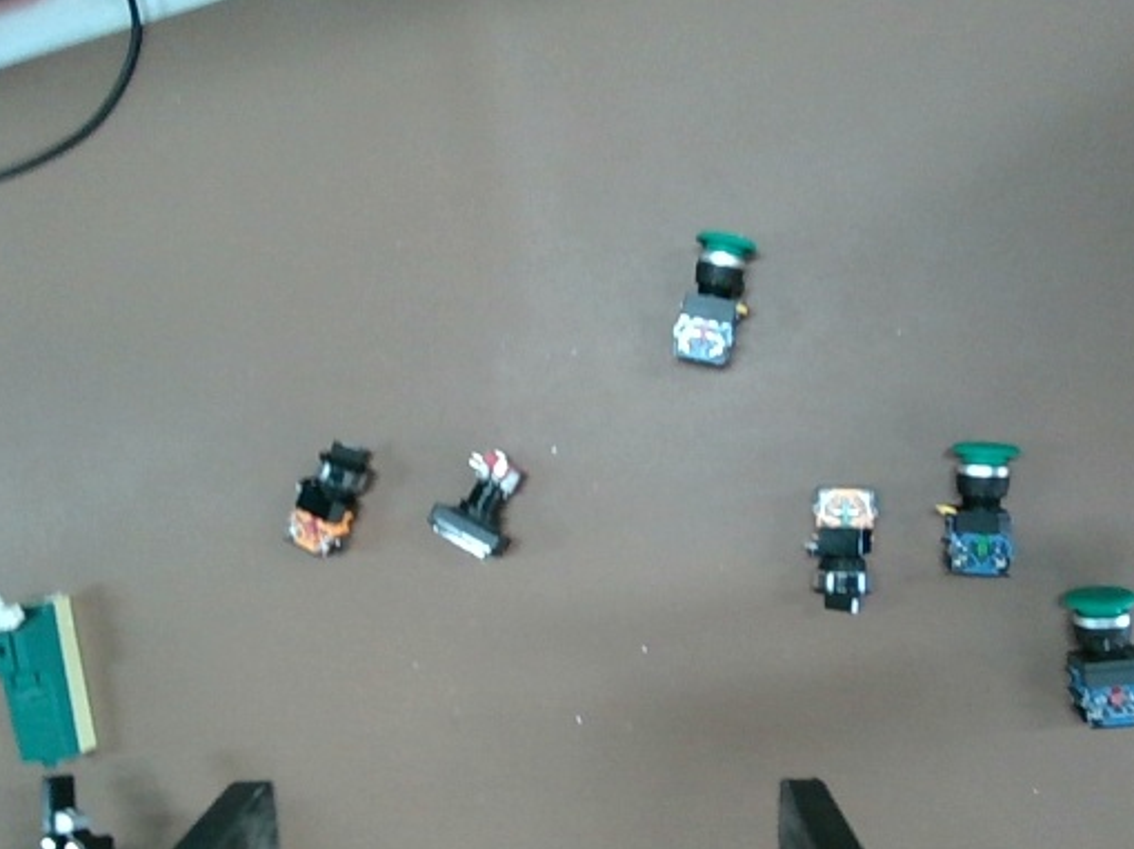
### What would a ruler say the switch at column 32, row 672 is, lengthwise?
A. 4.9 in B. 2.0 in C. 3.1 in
A

